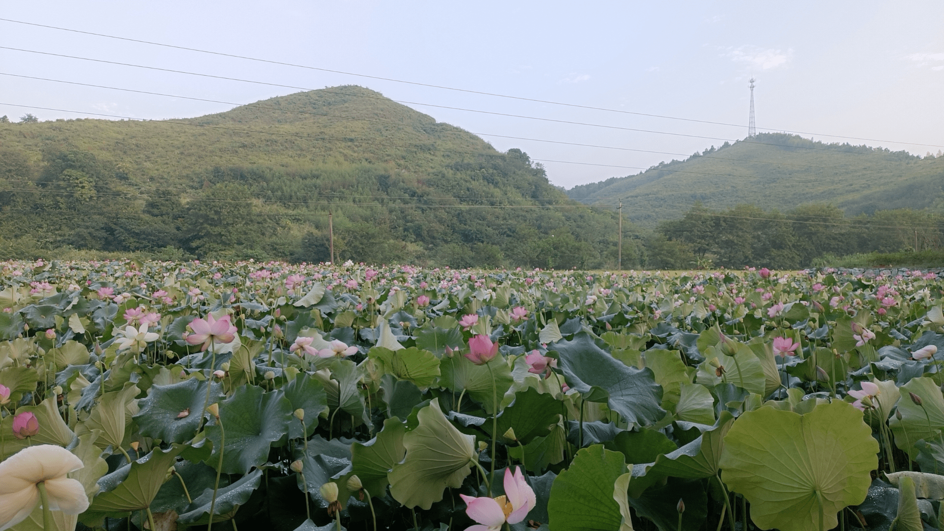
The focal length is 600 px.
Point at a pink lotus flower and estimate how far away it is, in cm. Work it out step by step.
Position in the image: (501, 504)
Opposite edges: (465, 528), (531, 487)
Apparent size = sqrt((531 - 465)^2 + (528 - 487)^2) = 78 px
Physical size: about 18.4 cm
Distance = focal length * physical size / apparent size = 600 * 18.4 / 78 = 141.5 cm
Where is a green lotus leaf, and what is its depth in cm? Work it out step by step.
Position in the image: (610, 381)
Opposite edges: (554, 344), (663, 416)
Apparent size = sqrt((663 - 554)^2 + (416 - 344)^2) = 131 px
Physical size: about 51.4 cm
Distance = focal length * physical size / apparent size = 600 * 51.4 / 131 = 235.4 cm
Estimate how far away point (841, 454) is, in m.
1.602
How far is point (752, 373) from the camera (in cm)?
279.5
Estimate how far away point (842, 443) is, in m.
1.592
